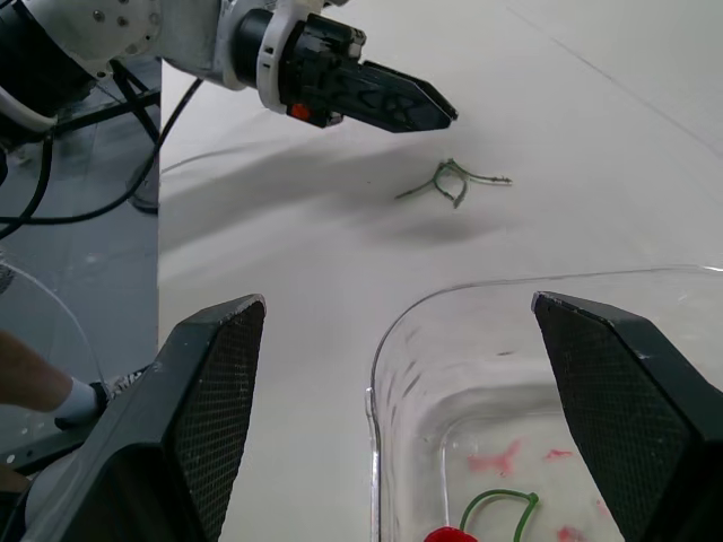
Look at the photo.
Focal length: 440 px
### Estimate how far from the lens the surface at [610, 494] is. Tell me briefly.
Its depth is about 7.4 centimetres.

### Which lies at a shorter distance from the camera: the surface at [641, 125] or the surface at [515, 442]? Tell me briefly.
The surface at [515, 442] sits closer.

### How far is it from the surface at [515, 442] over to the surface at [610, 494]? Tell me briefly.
Approximately 13.4 centimetres.

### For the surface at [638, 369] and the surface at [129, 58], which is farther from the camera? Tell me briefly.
That's the surface at [129, 58].

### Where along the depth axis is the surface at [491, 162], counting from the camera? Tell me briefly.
The depth is 31.6 centimetres.

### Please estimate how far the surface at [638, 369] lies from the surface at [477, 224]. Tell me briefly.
Somewhere around 22.3 centimetres.

